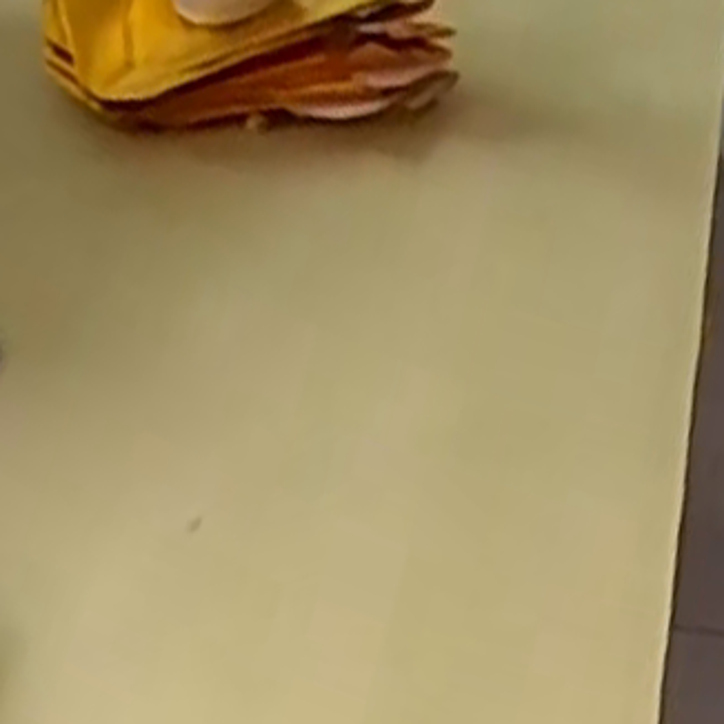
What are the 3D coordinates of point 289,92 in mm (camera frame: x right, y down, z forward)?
(-28, -103, 600)

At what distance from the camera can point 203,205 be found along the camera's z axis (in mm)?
566

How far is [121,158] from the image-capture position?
0.586 meters

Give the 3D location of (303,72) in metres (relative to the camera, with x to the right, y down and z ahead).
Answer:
(-0.023, -0.110, 0.598)

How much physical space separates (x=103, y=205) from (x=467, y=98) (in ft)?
0.473

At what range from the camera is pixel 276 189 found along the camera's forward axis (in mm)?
572

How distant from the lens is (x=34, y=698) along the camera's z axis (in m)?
0.414

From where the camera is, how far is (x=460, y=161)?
1.916ft

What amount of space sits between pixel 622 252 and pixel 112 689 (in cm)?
25.1

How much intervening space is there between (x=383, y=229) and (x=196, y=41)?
0.131 metres

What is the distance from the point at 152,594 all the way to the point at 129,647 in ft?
0.068

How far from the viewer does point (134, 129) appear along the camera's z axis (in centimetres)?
60.0

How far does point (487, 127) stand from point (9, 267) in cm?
18.9

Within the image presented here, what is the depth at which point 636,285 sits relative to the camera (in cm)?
55.9

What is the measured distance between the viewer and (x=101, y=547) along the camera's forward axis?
18.13 inches

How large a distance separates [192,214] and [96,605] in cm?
17.3

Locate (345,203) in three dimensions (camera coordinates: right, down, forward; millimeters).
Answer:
(-6, -57, 566)

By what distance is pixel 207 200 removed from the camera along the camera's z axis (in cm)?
56.7
